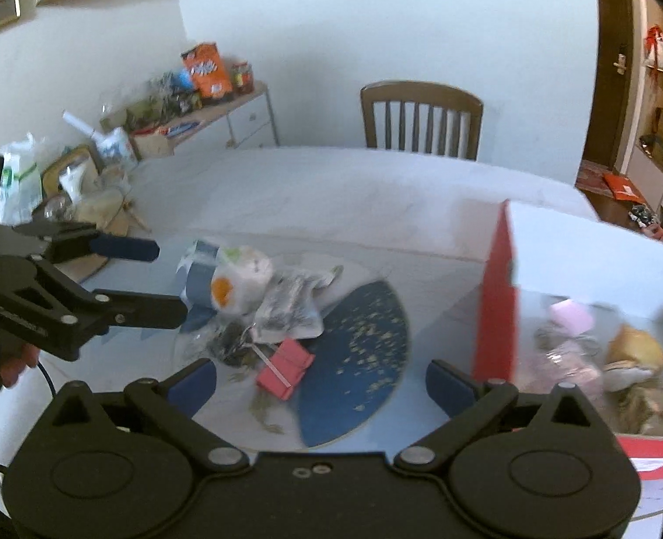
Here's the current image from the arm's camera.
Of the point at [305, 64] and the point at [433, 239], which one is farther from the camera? The point at [305, 64] is deeper.
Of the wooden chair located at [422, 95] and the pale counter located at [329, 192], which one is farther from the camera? The wooden chair is deeper.
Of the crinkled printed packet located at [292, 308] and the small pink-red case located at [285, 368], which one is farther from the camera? The crinkled printed packet is deeper.
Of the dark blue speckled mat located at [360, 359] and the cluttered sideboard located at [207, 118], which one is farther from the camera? The cluttered sideboard is deeper.
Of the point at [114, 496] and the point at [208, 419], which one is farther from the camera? The point at [208, 419] is deeper.
